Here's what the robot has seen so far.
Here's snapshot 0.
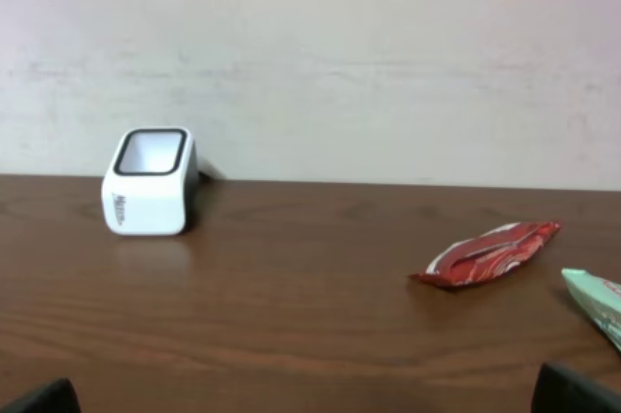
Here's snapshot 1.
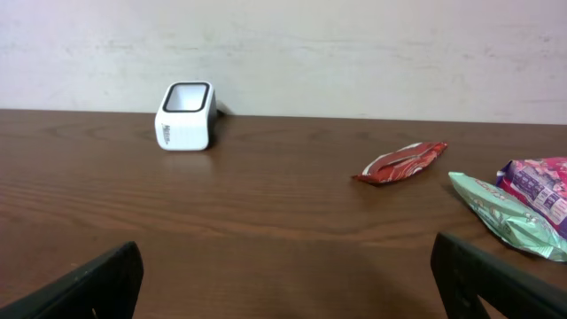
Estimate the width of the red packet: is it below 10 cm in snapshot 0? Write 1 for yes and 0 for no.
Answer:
1
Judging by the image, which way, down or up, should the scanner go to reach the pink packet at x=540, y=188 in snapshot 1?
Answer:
Down
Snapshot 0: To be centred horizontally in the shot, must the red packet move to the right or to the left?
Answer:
Left
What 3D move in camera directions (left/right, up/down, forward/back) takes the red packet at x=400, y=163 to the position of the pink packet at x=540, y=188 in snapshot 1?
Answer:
Right: 13.1 cm, down: 2.7 cm and back: 7.6 cm
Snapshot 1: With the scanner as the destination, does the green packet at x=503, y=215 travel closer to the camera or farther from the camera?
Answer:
Farther
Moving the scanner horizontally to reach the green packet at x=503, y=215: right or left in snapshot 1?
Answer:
Right
